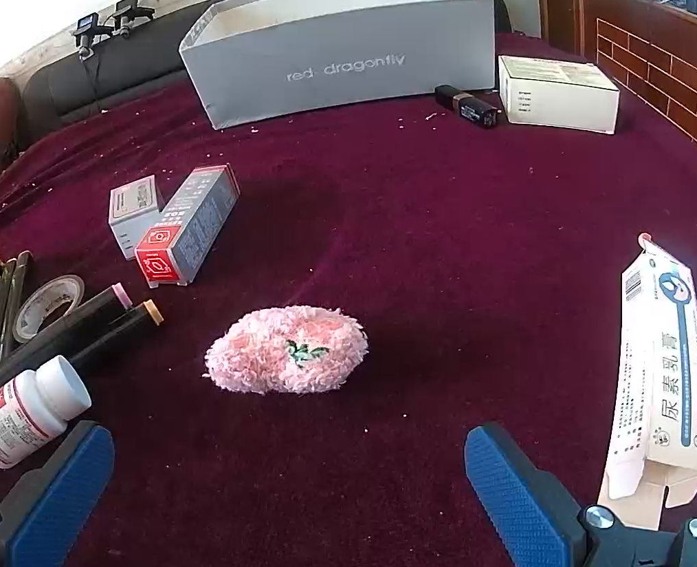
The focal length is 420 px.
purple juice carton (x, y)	no purple juice carton in view
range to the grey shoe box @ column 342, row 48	339 millimetres
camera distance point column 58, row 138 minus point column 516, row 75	254 millimetres
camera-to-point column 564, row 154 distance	285 millimetres
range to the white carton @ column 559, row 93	297 millimetres
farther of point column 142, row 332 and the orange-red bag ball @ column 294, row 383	can't see any orange-red bag ball
